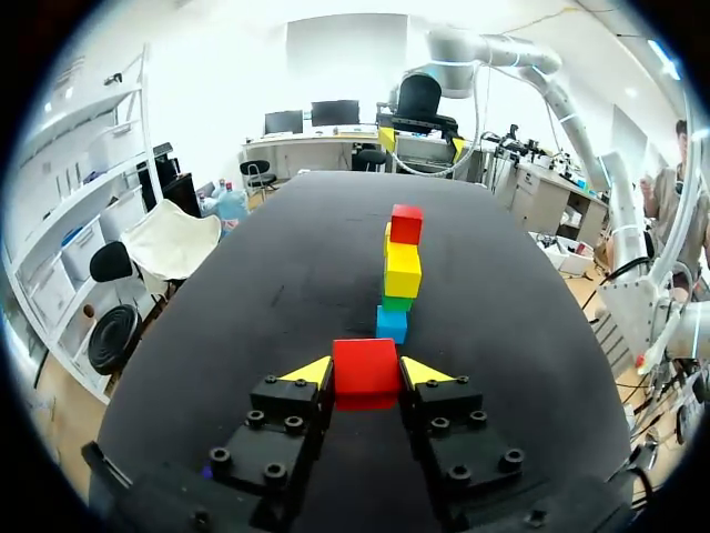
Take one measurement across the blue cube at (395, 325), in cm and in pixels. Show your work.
True size: about 3.0 cm
Opposite edges: (376, 324), (406, 326)
Size in the image = sqrt((406 - 376)^2 + (326 - 324)^2) = 30 px
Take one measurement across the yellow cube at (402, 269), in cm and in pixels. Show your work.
True size: about 3.2 cm
Opposite edges: (385, 269), (420, 271)
Size in the image = sqrt((420 - 385)^2 + (271 - 269)^2) = 35 px
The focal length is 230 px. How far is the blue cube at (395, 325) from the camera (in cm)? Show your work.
Depth = focal length * true size / size in the image = 230 * 3.0 / 30 = 23.0 cm
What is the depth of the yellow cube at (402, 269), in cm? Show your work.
Depth = focal length * true size / size in the image = 230 * 3.2 / 35 = 21.0 cm
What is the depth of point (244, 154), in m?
2.410
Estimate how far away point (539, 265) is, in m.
0.372
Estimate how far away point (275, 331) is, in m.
0.254
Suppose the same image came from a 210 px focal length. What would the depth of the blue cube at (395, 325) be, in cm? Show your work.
Depth = focal length * true size / size in the image = 210 * 3.0 / 30 = 21.0 cm
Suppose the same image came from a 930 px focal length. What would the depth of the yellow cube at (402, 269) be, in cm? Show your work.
Depth = focal length * true size / size in the image = 930 * 3.2 / 35 = 85.0 cm
